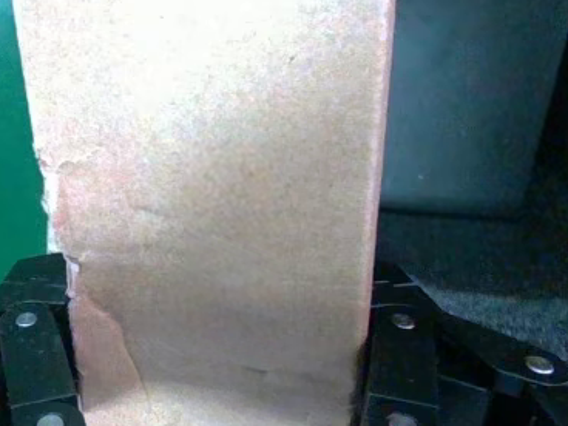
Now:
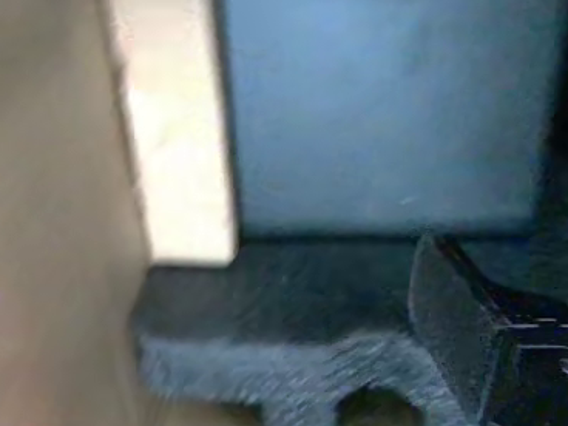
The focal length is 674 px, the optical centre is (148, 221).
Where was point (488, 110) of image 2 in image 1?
[496, 104]
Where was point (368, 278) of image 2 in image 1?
[382, 239]
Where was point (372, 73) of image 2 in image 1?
[404, 63]
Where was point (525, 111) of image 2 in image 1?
[527, 109]
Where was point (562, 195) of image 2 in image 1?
[546, 191]
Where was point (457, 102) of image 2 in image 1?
[472, 95]
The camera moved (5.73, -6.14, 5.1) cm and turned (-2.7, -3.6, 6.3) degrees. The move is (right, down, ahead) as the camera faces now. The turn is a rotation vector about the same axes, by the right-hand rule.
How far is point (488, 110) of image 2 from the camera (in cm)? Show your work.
Match in image 1: (496, 104)
Lens distortion: small
Corrected for the turn = (496, 104) rotated by (2.7, 3.6, -6.3) degrees = (538, 25)
Parallax in y = 25 - 110 = -85 px
Pixels from centre = 25 - 221 = -196 px
Depth = (focal length * move down - pixels from centre * move ahead) / parallax = (674 * (-6.14) - (-196) * 5.1) / (-85) = (-4138.36 - (-999.6)) / (-85) = -3138.76 / (-85) = 36.9 cm
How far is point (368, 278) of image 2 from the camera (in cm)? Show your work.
Match in image 1: (382, 239)
Lens distortion: small
Corrected for the turn = (382, 239) rotated by (2.7, 3.6, -6.3) degrees = (430, 179)
Parallax in y = 179 - 278 = -99 px
Pixels from centre = 179 - 221 = -42 px
Depth = (focal length * move down - pixels from centre * move ahead) / parallax = (674 * (-6.14) - (-42) * 5.1) / (-99) = (-4138.36 - (-214.2)) / (-99) = -3924.16 / (-99) = 39.6 cm
